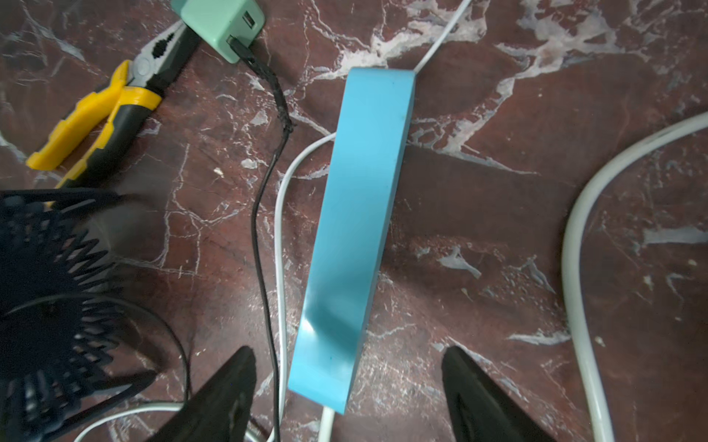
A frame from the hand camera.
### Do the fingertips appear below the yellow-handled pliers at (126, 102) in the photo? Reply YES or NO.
YES

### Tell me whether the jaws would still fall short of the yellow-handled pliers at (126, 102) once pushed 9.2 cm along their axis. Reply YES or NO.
YES

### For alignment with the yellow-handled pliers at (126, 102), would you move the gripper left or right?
left

